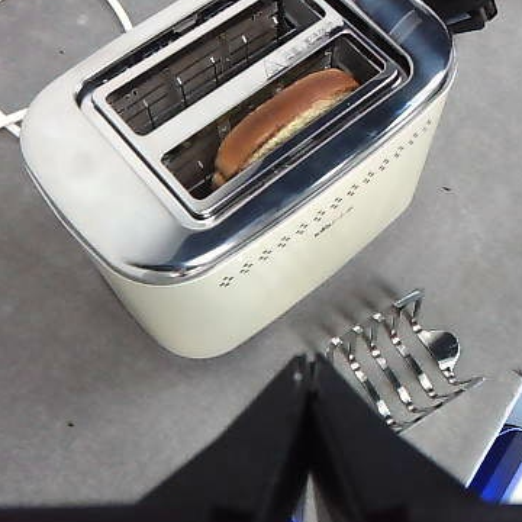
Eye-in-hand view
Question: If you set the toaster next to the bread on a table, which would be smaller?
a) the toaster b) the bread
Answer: b) the bread

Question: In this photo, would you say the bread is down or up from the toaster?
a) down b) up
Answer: b) up

